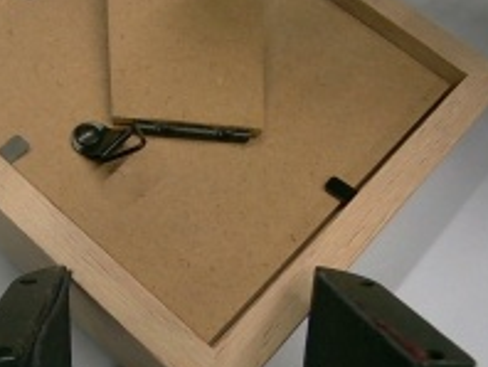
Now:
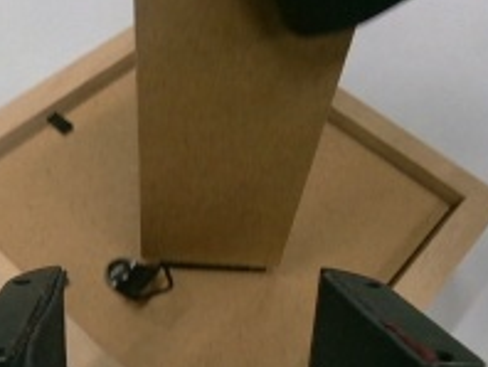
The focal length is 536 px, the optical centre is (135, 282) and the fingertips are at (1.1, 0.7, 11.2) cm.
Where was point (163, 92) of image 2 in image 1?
out of view
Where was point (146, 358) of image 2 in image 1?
[115, 226]
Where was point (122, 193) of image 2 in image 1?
[90, 57]
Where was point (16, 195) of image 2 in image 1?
out of view
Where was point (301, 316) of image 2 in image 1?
[286, 188]
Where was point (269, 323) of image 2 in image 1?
[251, 194]
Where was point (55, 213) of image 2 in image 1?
[17, 75]
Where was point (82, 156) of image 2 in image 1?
[48, 18]
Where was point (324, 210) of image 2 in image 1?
[314, 83]
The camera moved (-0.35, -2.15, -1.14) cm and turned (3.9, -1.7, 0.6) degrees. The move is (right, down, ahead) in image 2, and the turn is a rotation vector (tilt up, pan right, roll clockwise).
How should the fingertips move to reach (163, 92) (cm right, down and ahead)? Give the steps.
Same point in image 1: out of view, so can't triangulate
Estimated depth ≈ 10.3 cm
Right of the camera = (x - centre x) × depth / focal length = (163 - 135) × 10.3 / 536 = 0.5 cm
Down from the camera = (y - centre y) × depth / focal length = (92 - 282) × 10.3 / 536 = -3.7 cm
Offset = (right, down, depth) - fingertips = (0.5, -3.7, 10.3) - (1.1, 0.7, 11.2) = (-0.6, -4.4, -0.9) cm
If I closed now, would that point be between the fingertips? no
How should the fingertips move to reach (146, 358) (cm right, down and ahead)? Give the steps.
Same point in image 1: (115, 226)
Lens distortion: small
Without the rotation = (115, 226) rotated by (-3.9, 1.7, -0.6) degrees = (131, 263)
Parallax in y = 263 - 358 = -95 px
Pixels from centre = 263 - 282 = -19 px
Depth = (focal length × move down - pixels from centre × move ahead) / parallax = (536 × (-2.15) - (-19) × (-1.14)) / (-95) = (-1152.4 - 21.66) / (-95) = -1174.06 / (-95) = 12.4 cm
Right of the camera = (x - centre x) × depth / focal length = (146 - 135) × 12.4 / 536 = 0.3 cm
Down from the camera = (y - centre y) × depth / focal length = (358 - 282) × 12.4 / 536 = 1.8 cm
Offset = (right, down, depth) - fingertips = (0.3, 1.8, 12.4) - (1.1, 0.7, 11.2) = (-0.8, 1.1, 1.2) cm
If I closed now, would that point be between the fingertips? maybe
